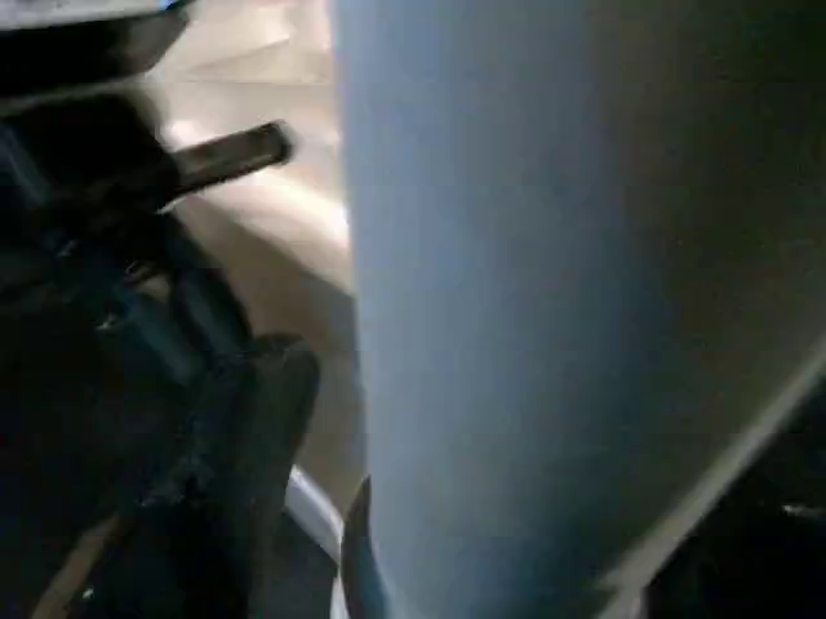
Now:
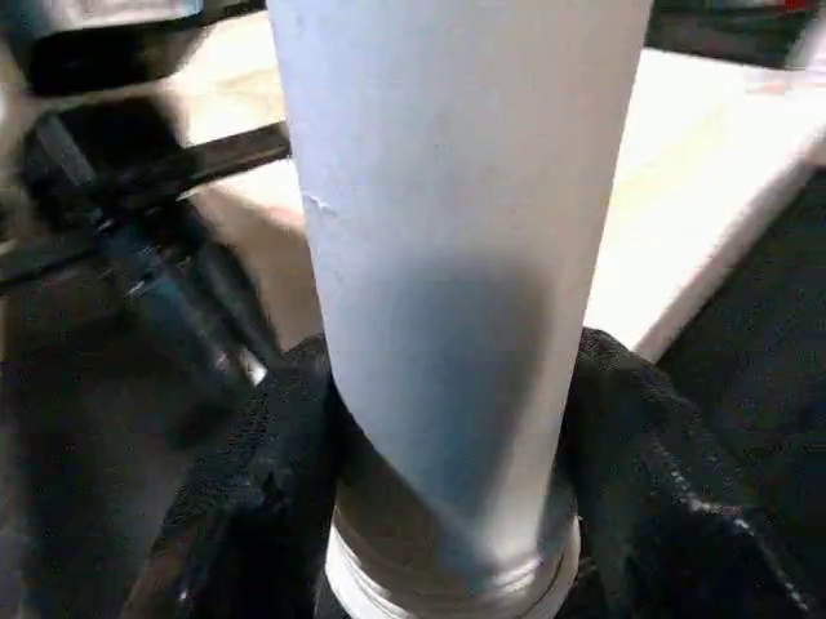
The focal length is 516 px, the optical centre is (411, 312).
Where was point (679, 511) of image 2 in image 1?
on the gripper
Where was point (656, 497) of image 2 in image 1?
on the gripper
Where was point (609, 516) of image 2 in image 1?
on the gripper
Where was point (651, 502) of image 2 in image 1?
on the gripper
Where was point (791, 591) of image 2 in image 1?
on the gripper
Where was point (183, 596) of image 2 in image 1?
on the gripper
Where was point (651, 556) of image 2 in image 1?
on the gripper
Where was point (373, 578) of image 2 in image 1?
out of view
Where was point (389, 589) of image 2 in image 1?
out of view
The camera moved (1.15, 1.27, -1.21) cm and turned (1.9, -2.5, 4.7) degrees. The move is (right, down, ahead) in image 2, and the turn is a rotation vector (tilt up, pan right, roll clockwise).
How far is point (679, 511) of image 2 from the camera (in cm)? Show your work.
Match in image 1: it moves with the camera, so can't triangulate
Depth by eye ~ 6.3 cm
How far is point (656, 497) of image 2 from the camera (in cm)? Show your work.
Match in image 1: it moves with the camera, so can't triangulate
Depth by eye ~ 6.7 cm
